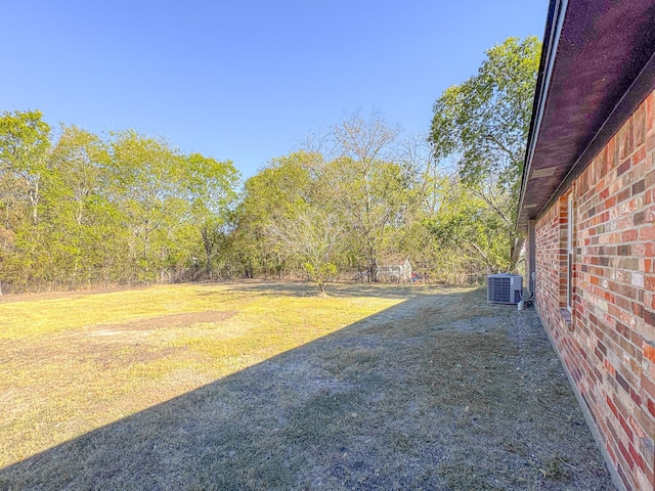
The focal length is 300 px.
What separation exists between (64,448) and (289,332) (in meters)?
3.58

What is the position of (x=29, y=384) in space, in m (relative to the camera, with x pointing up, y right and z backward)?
(-1.63, -3.50, -3.51)

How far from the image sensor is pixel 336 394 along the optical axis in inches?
116

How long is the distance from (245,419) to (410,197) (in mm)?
13825

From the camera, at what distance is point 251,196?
19422 millimetres

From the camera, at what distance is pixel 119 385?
3.39m

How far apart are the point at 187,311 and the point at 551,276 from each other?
8.09 metres

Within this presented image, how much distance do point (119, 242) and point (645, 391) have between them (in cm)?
1859

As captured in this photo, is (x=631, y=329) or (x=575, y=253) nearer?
(x=631, y=329)

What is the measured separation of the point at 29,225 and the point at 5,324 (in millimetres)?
7896

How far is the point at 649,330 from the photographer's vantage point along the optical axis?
4.09ft

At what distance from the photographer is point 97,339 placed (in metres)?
5.44

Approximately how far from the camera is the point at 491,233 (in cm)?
1157

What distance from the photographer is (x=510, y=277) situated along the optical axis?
650 centimetres

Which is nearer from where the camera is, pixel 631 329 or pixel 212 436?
pixel 631 329

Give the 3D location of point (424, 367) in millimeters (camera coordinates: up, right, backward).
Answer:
(-1430, 1131, -3490)

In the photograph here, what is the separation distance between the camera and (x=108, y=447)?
222 cm

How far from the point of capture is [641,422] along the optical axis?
4.27ft

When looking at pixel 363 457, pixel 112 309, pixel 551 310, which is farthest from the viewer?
pixel 112 309

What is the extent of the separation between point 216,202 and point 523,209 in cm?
1850

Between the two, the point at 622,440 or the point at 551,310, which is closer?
the point at 622,440

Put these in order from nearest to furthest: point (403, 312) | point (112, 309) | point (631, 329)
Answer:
1. point (631, 329)
2. point (403, 312)
3. point (112, 309)

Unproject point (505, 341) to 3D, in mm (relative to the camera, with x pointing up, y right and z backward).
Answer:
(-1357, 2519, -4234)
